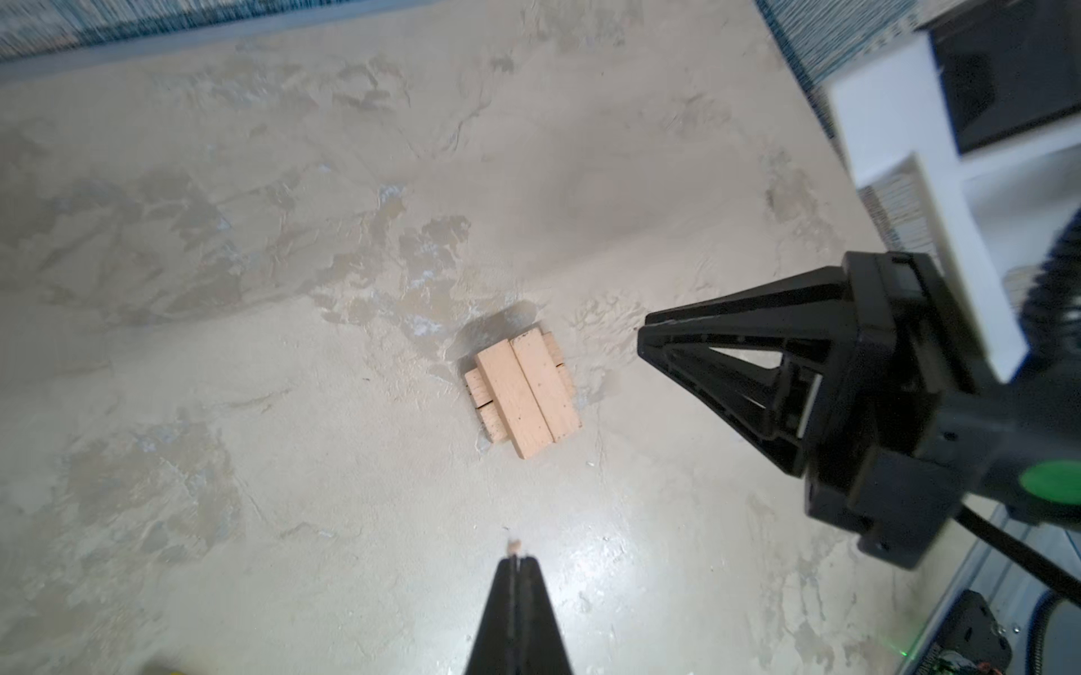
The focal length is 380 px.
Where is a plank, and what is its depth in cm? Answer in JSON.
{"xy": [535, 359], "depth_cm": 27.3}
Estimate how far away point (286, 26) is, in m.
0.30
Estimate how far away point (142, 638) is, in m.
0.21
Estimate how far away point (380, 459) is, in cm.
25.7
